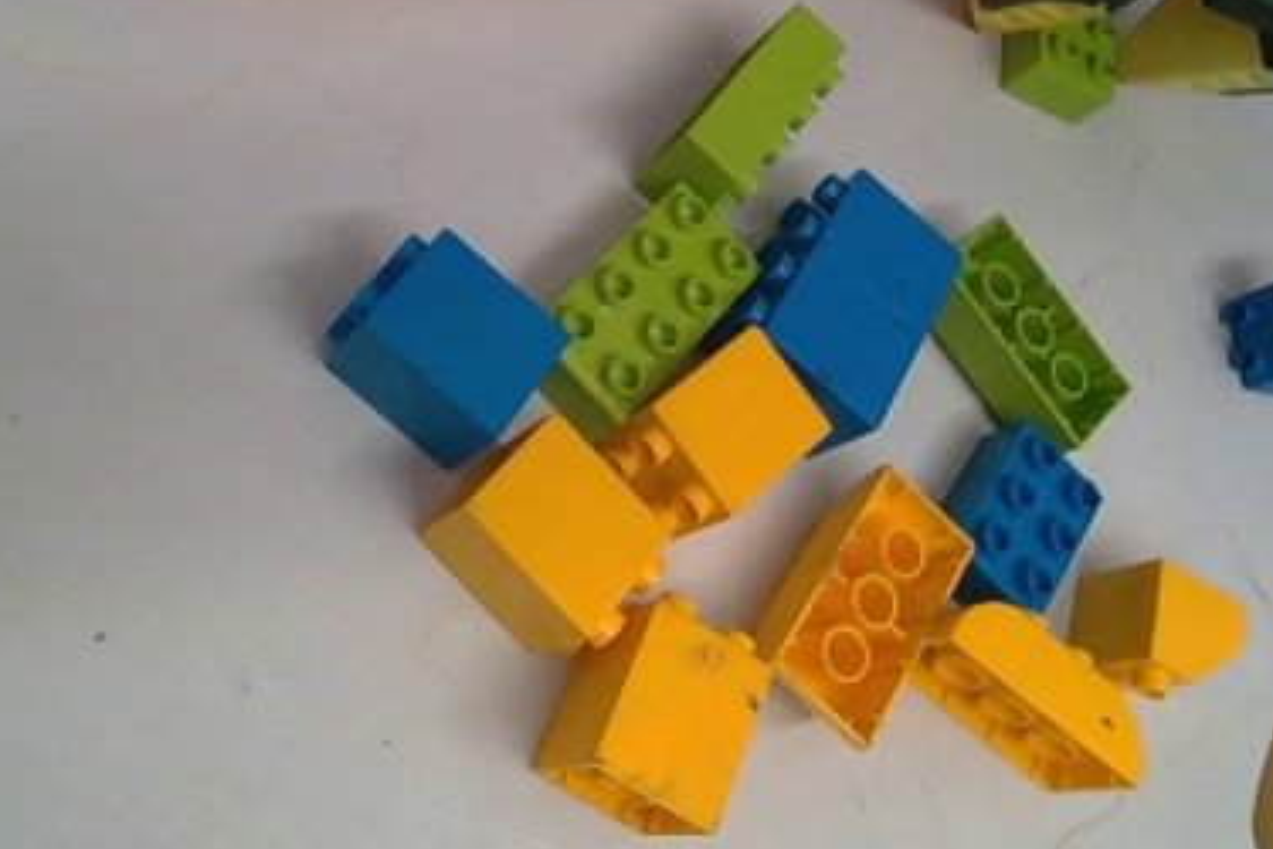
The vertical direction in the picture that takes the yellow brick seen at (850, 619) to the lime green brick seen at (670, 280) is up.
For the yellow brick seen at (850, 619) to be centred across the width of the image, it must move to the left.
